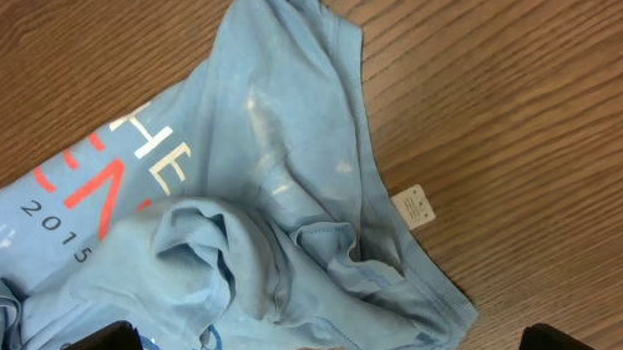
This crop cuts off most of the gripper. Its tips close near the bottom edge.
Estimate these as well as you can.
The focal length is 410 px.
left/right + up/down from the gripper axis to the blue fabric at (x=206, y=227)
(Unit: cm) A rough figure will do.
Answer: Left 7 cm; down 3 cm
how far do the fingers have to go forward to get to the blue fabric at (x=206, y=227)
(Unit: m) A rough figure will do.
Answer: Approximately 0.12 m
